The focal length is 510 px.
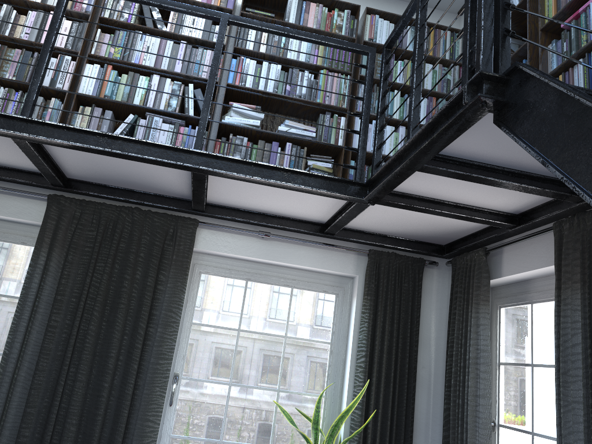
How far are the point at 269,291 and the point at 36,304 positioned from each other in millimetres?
1435

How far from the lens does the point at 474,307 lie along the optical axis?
299 cm

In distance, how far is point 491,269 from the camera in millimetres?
3107

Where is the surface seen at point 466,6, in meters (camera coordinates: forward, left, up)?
(1.84, -0.61, 0.70)

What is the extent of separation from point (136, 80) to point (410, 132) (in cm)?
198

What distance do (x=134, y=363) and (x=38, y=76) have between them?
5.45ft

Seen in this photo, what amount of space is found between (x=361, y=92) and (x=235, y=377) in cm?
211

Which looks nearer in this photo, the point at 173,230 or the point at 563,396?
the point at 563,396

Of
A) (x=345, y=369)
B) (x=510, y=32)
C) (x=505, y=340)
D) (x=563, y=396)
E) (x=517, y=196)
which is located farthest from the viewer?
(x=345, y=369)

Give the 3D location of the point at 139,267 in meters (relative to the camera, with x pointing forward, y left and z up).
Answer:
(3.18, 0.97, -0.41)

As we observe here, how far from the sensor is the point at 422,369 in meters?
3.43

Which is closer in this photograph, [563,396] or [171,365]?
[563,396]

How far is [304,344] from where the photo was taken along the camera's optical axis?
3.47 m

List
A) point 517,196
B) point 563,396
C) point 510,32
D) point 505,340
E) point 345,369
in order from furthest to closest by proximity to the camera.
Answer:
1. point 345,369
2. point 505,340
3. point 517,196
4. point 563,396
5. point 510,32

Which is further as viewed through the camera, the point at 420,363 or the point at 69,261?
the point at 420,363

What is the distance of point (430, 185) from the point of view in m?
2.55

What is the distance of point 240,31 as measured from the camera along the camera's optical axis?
3.58m

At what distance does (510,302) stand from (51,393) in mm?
2720

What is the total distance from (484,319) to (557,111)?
6.19 ft

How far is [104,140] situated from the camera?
8.23 feet

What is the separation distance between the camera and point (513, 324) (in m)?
3.03

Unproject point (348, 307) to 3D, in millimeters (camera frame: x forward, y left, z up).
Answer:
(3579, -366, -743)

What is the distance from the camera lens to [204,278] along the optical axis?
347 centimetres
